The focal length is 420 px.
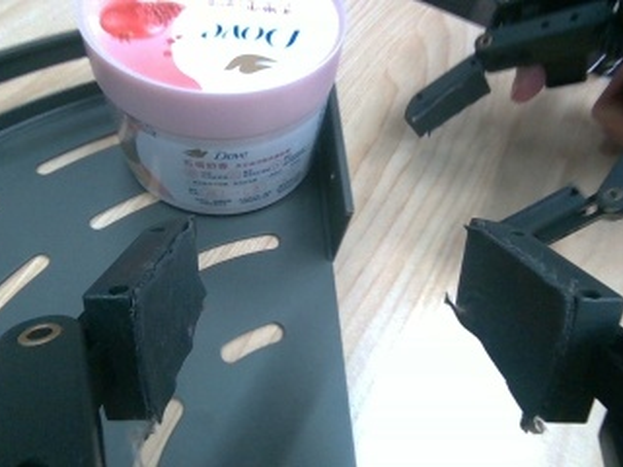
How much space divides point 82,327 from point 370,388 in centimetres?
11.9

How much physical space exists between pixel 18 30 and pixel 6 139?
0.090 m

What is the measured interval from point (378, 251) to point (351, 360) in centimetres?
5.2

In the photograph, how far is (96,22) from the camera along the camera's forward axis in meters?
0.138

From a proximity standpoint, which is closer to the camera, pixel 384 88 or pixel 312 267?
pixel 312 267

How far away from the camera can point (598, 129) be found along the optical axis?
26.4 centimetres

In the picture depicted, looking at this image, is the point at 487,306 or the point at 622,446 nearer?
the point at 622,446

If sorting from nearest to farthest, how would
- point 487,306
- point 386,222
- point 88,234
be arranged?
point 487,306 < point 88,234 < point 386,222

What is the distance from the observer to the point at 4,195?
17.7 cm

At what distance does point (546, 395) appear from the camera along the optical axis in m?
0.073

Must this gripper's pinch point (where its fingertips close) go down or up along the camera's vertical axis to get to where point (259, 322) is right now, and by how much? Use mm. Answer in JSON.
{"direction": "down", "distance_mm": 27}

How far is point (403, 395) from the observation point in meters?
0.162

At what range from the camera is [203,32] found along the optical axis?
0.143m

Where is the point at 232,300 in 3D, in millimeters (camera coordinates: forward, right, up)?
(169, -32, -27)

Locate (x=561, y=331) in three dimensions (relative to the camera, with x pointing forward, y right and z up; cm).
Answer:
(7.0, 4.1, -1.6)

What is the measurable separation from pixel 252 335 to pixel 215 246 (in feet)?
0.141

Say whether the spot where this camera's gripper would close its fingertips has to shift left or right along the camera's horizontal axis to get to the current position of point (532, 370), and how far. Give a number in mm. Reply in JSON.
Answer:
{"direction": "right", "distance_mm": 35}

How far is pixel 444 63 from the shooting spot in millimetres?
277

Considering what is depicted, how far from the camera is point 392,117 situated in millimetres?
242

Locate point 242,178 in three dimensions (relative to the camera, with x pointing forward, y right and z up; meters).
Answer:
(0.167, -0.028, 0.022)

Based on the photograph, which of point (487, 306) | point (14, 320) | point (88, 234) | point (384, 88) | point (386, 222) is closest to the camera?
point (487, 306)

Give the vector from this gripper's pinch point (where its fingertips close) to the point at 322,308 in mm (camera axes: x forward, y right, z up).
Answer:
(59, 0, -23)

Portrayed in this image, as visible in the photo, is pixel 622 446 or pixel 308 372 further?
pixel 308 372

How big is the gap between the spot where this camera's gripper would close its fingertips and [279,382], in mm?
65

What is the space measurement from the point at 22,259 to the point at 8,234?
0.56 inches

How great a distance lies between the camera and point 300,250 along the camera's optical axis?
0.609 feet

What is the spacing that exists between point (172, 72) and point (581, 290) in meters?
0.123
